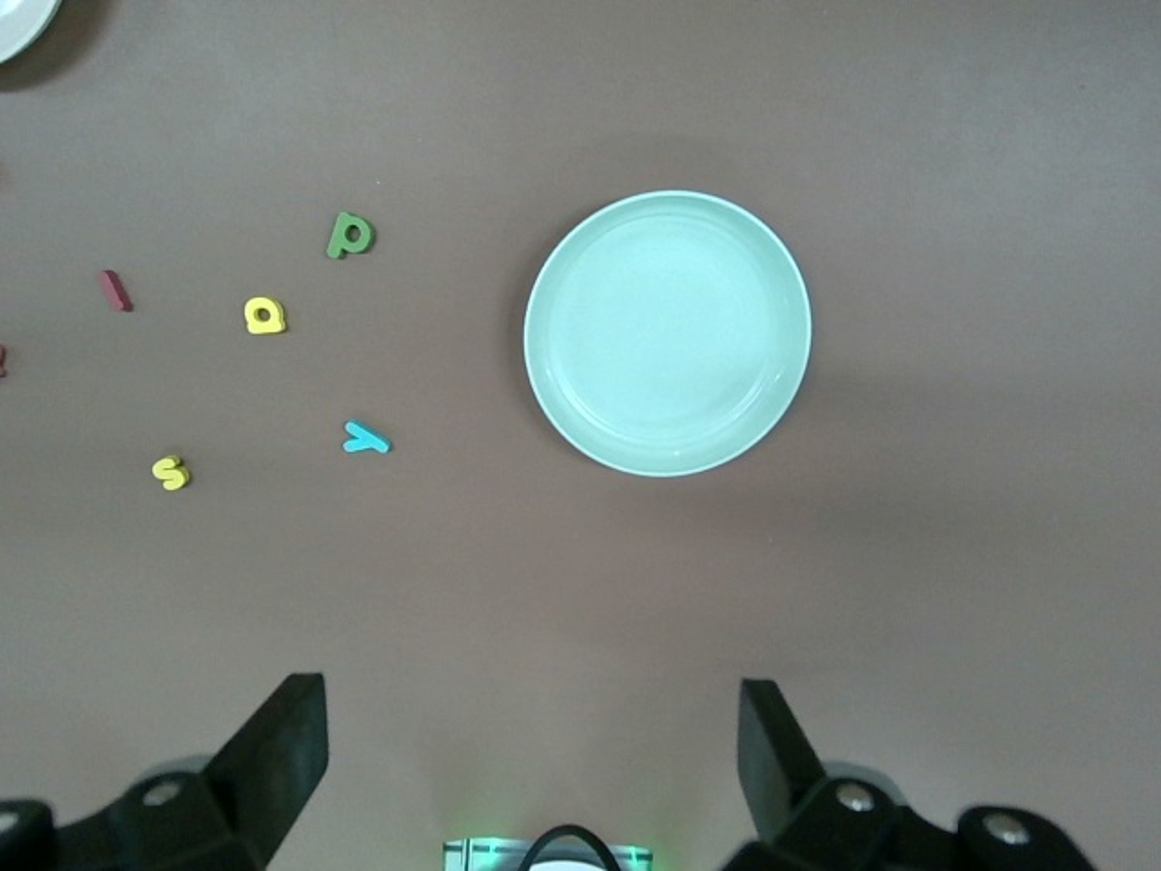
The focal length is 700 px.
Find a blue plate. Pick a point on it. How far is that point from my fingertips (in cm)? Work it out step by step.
Where the fingertips would meet: at (538, 693), depth ≈ 16.4 cm
Blue plate: at (666, 322), depth ≈ 50.0 cm
Ahead = object depth − fingertip depth = 50.0 − 16.4 = 33.6 cm
Right of the fingertips ≈ 6.9 cm
Down from the fingertips ≈ -14.2 cm
Distance = √(ahead² + right² + down²) = √(33.6² + 6.9² + (-14.2)²) = 37.1 cm
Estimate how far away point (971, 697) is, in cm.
61.4
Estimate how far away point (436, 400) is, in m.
0.52
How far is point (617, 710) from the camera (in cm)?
61.1
